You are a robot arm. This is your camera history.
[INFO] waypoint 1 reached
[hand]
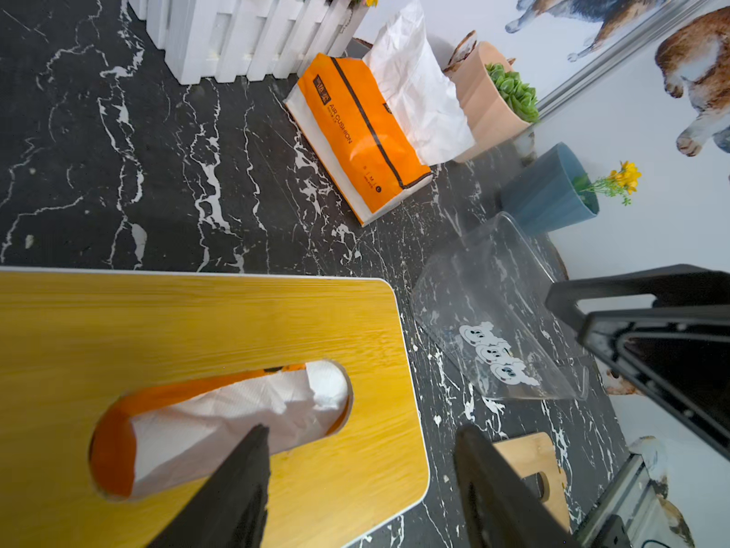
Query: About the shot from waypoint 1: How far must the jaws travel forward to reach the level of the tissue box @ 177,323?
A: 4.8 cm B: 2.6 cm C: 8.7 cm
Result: A: 4.8 cm
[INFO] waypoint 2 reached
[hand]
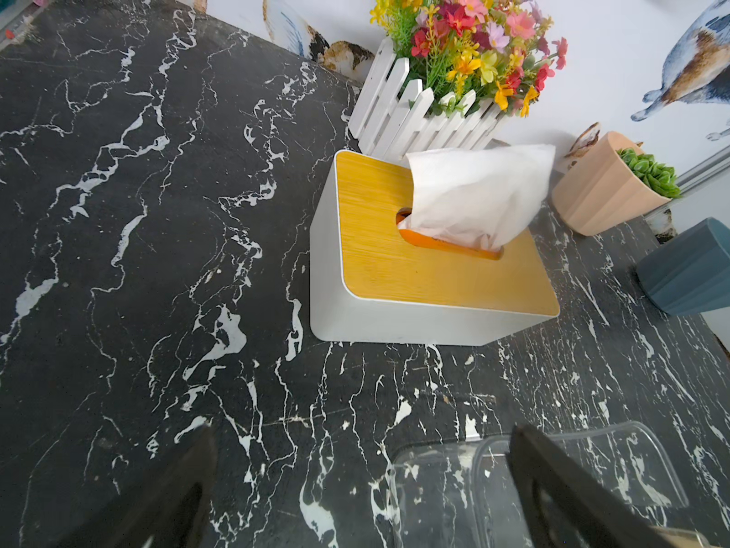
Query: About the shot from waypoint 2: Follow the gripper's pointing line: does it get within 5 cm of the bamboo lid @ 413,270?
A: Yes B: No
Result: A: Yes
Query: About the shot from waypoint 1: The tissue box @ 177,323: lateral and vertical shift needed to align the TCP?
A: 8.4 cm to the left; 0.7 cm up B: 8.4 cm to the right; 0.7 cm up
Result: A: 8.4 cm to the left; 0.7 cm up
